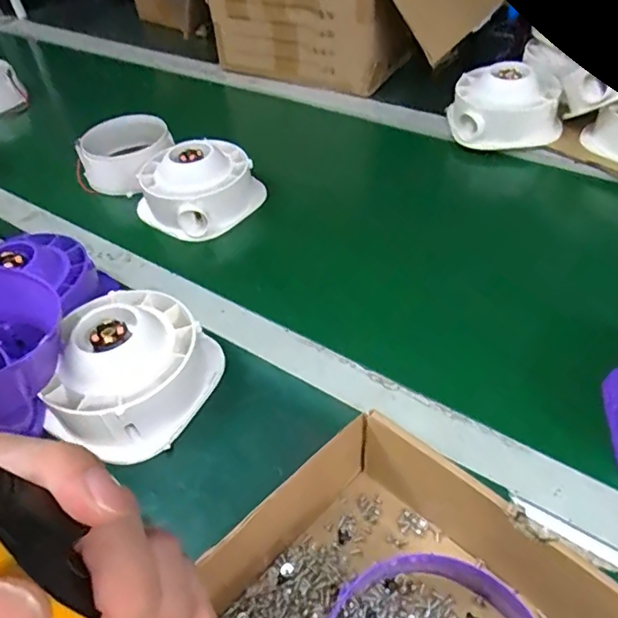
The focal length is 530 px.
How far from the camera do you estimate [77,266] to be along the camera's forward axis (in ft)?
1.685

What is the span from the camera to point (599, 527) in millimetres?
349

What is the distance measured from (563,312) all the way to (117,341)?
57.4cm

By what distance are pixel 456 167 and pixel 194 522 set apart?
55.9 centimetres

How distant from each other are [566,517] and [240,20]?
769 mm

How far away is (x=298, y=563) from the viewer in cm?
34.1

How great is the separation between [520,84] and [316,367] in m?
0.463

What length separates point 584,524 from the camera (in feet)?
1.150

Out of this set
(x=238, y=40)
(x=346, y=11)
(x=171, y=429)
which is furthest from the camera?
(x=238, y=40)

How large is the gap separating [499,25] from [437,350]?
0.481 metres

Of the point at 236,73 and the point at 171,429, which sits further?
the point at 236,73

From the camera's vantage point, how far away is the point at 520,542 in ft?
1.069

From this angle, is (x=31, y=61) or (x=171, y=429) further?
(x=31, y=61)

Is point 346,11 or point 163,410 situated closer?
point 163,410

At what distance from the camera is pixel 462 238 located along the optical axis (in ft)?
2.449

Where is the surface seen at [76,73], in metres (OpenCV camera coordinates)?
(-0.490, -0.496, 1.127)

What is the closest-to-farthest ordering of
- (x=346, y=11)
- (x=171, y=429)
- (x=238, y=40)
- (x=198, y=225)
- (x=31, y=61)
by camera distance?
(x=171, y=429), (x=198, y=225), (x=346, y=11), (x=238, y=40), (x=31, y=61)

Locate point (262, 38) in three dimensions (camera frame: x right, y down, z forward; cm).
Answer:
(-6.9, -40.4, 80.0)

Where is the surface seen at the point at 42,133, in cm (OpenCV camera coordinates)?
(-57.7, -38.0, 115.8)

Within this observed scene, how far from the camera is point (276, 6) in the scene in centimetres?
74.8

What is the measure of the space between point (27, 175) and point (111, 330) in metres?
1.013

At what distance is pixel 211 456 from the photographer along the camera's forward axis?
0.414 meters

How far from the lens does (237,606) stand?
326 mm
